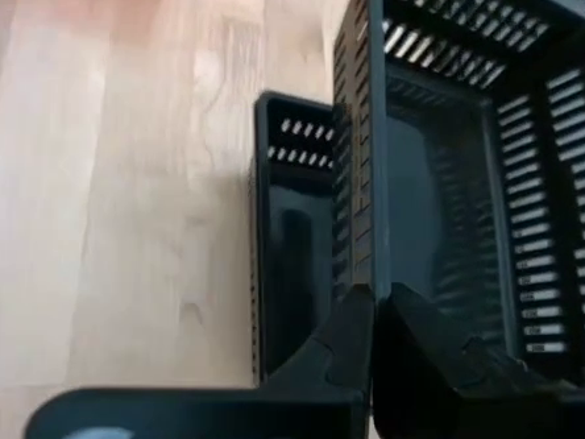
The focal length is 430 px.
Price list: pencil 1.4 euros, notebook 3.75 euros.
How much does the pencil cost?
The pencil costs 1.4 euros.

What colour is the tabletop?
The tabletop is a light, pale brown.

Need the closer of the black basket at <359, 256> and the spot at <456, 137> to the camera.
black basket at <359, 256>

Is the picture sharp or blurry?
Somewhat blurry

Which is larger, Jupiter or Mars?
Jupiter is much larger than Mars.

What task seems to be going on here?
A gripper seems to be handling slotted plastic baskets on a table.

